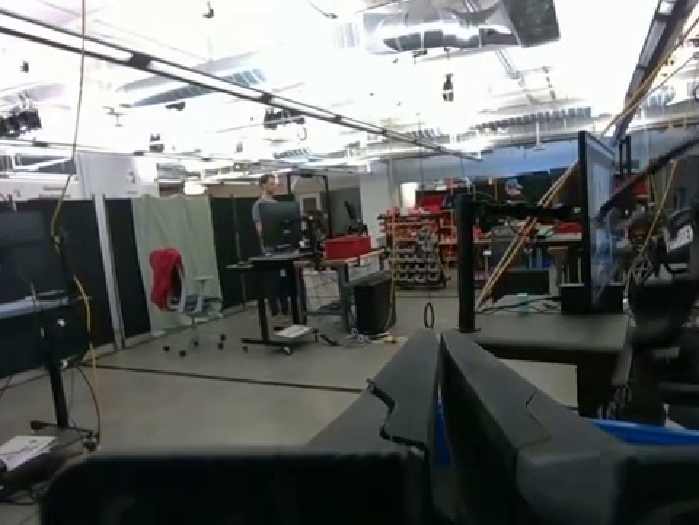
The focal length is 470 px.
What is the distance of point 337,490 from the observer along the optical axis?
35 millimetres

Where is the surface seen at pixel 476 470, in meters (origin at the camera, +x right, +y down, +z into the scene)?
(0.020, 0.033, 0.073)

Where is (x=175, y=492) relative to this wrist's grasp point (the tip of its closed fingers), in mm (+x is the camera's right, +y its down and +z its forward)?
(-34, -3, -72)

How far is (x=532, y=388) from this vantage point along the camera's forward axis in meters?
0.07

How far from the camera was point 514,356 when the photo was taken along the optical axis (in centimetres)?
124.5

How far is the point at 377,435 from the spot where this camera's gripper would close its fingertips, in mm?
51

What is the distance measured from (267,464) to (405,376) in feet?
0.15

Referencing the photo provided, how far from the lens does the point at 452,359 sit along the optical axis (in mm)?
86

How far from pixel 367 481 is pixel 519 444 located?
1.17 inches

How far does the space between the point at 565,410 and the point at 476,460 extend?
0.056 ft

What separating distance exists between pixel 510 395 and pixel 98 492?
0.177 feet

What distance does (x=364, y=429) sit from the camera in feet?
0.20

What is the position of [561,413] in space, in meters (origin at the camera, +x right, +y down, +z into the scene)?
(0.030, 0.021, 0.063)

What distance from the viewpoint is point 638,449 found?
3.3 cm

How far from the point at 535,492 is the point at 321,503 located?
28 mm

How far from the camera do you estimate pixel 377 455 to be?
0.03 meters

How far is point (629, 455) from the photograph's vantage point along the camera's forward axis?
0.03 meters

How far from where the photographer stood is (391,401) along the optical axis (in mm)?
69

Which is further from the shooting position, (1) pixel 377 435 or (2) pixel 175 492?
(1) pixel 377 435

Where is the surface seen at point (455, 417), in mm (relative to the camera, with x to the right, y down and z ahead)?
(19, 28, 85)

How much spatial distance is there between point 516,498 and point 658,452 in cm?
2.8
